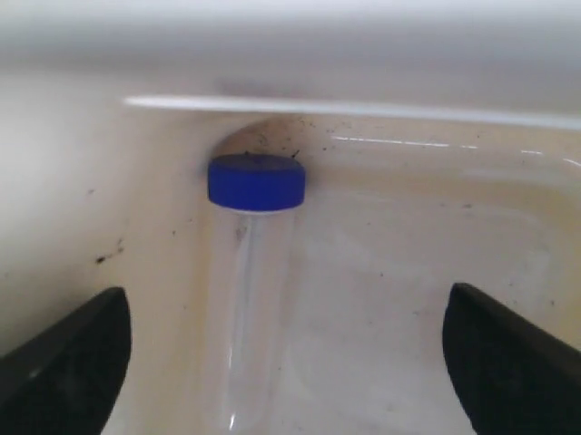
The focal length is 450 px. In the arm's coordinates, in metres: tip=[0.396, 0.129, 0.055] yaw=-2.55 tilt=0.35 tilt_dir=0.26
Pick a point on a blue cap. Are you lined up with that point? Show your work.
Blue cap: pixel (255, 181)
Where the gripper would land: (327, 258)
Offset right in the picture ≈ -0.019 m
Offset up in the picture ≈ 0.031 m
Picture right, in the arm's axes = (cos(yaw), sin(yaw)) = (cos(-2.55), sin(-2.55)) = (-0.830, -0.558)
Picture up, in the arm's axes = (-sin(yaw), cos(yaw)) = (0.558, -0.830)
Move = offset right × picture right + offset up × picture up = -0.019 × (-0.830, -0.558) + 0.031 × (0.558, -0.830) = (0.033, -0.015) m
Target = tip + move = (0.396, 0.129) + (0.033, -0.015) = (0.429, 0.114) m
Distance to move = √(0.033² + (-0.015)²) = 0.036 m
Lined up (within 0.02 m)? 0.036 ≥ 0.02, so no
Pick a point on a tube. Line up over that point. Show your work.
Tube: pixel (250, 300)
Where the gripper would land: (327, 258)
Offset right in the picture ≈ -0.029 m
Offset up in the picture ≈ -0.022 m
Picture right, in the arm's axes = (cos(yaw), sin(yaw)) = (cos(-2.55), sin(-2.55)) = (-0.830, -0.558)
Picture up, in the arm's axes = (-sin(yaw), cos(yaw)) = (0.558, -0.830)
Move = offset right × picture right + offset up × picture up = -0.029 × (-0.830, -0.558) + (-0.022) × (0.558, -0.830) = (0.012, 0.034) m
Target = tip + move = (0.396, 0.129) + (0.012, 0.034) = (0.408, 0.163) m
Distance to move = √(0.012² + 0.034²) = 0.036 m
Lined up before moving (within 0.02 m)? 0.036 ≥ 0.02, so no
